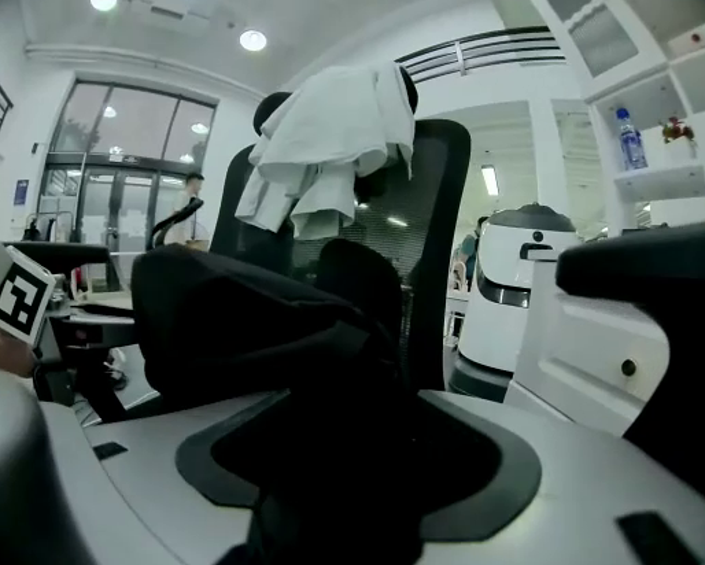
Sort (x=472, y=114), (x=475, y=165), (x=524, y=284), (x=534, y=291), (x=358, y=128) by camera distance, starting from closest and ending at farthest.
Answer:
(x=358, y=128) < (x=534, y=291) < (x=524, y=284) < (x=472, y=114) < (x=475, y=165)

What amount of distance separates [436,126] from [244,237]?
0.417 metres

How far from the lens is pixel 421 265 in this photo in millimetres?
280

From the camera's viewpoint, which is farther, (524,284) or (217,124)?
(217,124)

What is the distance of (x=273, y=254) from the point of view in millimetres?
347

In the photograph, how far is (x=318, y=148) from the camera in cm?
24.4

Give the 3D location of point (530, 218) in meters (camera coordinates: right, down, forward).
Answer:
(0.876, -0.327, 0.803)

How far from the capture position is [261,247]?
0.357 metres

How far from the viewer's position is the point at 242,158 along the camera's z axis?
0.440 meters

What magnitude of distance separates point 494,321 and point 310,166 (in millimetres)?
1058

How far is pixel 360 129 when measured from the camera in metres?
0.234

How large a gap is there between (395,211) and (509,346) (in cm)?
96.2

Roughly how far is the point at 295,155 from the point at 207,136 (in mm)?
4965

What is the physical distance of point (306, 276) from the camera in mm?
324

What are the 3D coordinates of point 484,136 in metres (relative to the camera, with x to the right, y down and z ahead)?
(1.793, -2.038, 2.197)

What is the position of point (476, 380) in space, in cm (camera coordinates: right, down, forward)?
(61.5, 48.5, 86.0)

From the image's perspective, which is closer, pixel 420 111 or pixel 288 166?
pixel 288 166

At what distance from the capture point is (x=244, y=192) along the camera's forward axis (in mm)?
354

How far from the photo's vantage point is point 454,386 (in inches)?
37.63

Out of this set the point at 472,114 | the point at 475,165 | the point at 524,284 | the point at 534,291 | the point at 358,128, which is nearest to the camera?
the point at 358,128

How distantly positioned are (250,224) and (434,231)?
32.9 cm

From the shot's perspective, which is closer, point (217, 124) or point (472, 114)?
point (472, 114)

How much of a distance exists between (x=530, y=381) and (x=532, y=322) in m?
0.111
